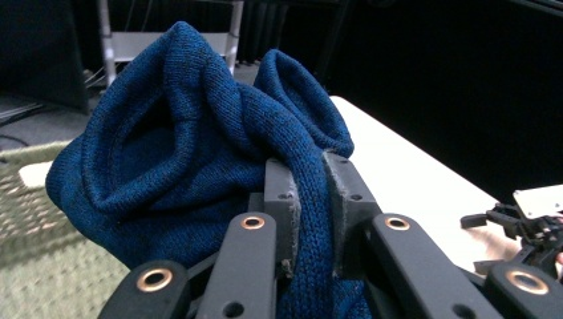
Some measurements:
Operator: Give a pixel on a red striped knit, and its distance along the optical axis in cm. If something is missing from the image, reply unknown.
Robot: unknown
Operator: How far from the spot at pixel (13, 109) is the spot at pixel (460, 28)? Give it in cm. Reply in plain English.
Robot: The spot at pixel (460, 28) and the spot at pixel (13, 109) sit about 210.3 centimetres from each other.
